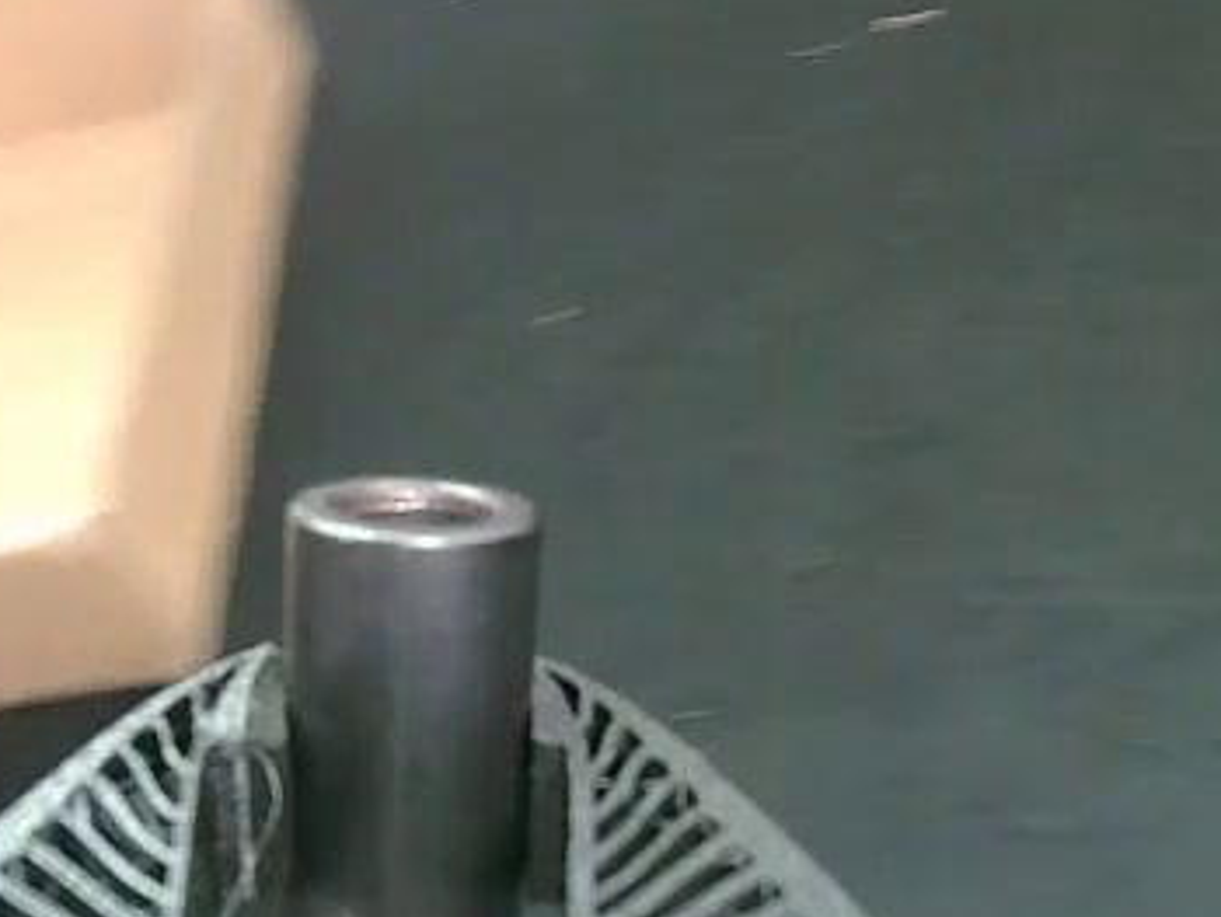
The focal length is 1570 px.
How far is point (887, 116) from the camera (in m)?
0.299
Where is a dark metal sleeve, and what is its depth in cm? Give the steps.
Position in the image: (406, 733)
Endpoints: (291, 737), (532, 737)
Size in pixels = 532 - 291 = 241 px
Physical size ~ 1.9 cm
Distance from the camera = focal length * physical size / size in pixels = 1570 * 1.9 / 241 = 12.4 cm
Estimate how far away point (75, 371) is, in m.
0.328
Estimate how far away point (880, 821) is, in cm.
20.8
